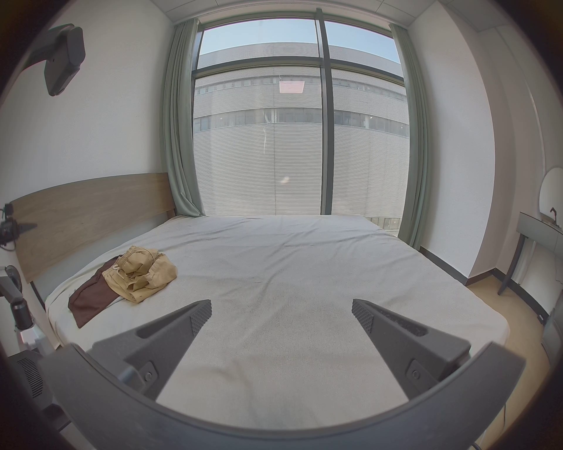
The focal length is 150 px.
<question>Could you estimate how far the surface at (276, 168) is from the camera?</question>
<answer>148.4 centimetres</answer>
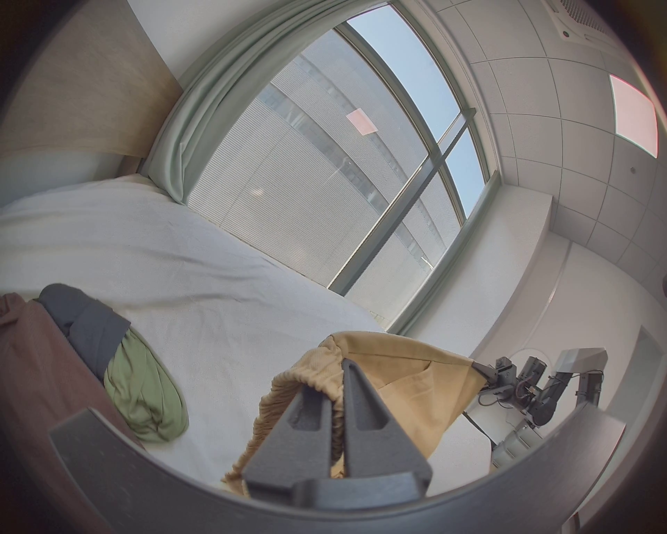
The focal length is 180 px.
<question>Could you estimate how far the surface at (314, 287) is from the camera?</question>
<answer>118.1 centimetres</answer>
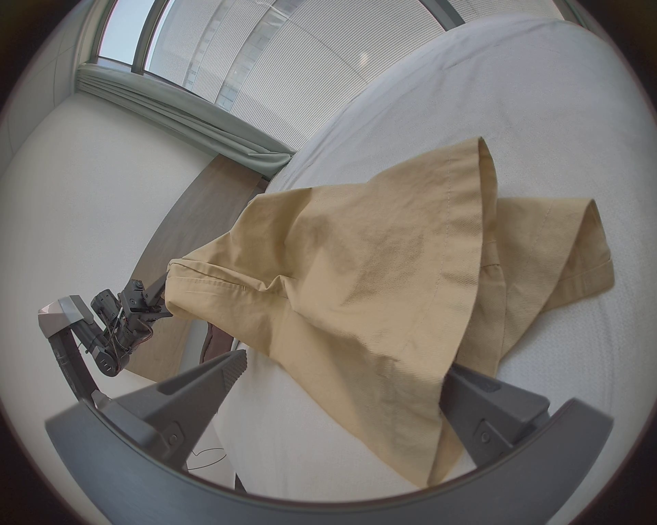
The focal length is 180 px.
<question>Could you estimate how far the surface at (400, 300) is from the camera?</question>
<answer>8.5 centimetres</answer>
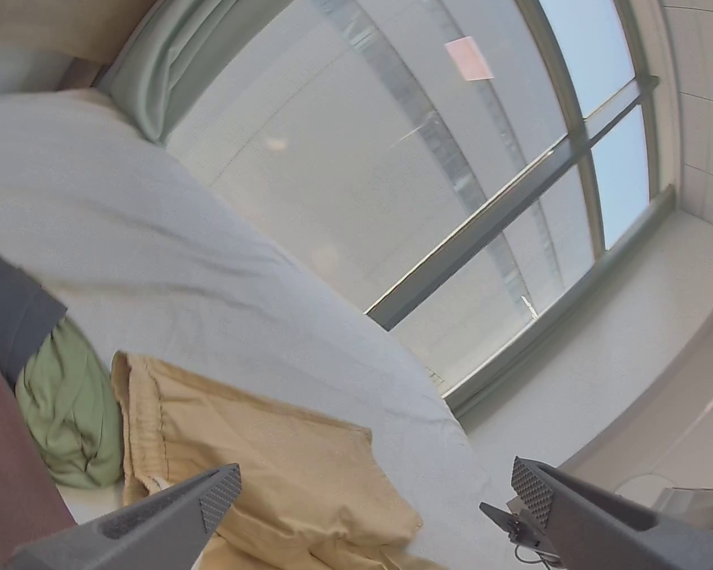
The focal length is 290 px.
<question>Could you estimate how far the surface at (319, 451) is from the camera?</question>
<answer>41.1 centimetres</answer>
